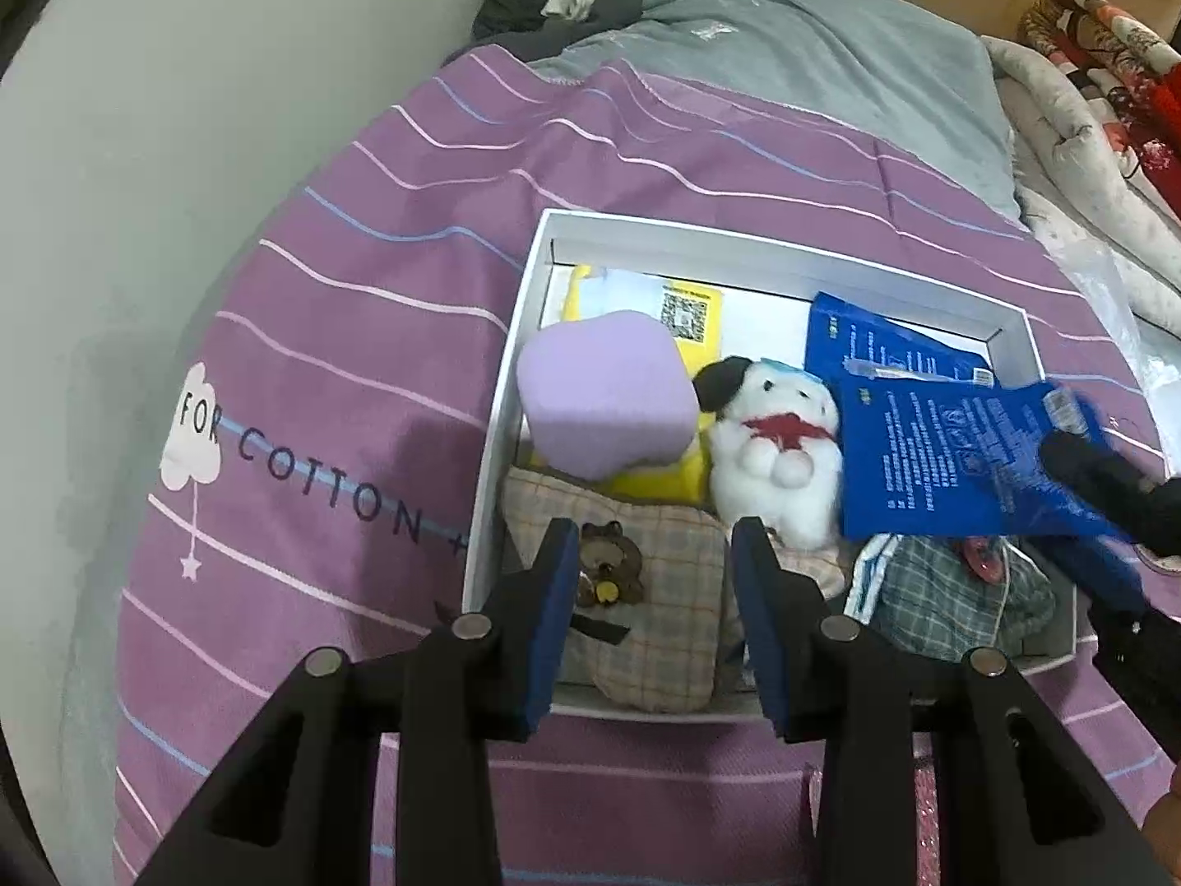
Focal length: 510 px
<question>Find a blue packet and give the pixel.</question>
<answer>(955, 469)</answer>
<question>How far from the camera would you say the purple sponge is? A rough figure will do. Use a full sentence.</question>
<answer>The camera sees the purple sponge at a depth of 18 cm.</answer>
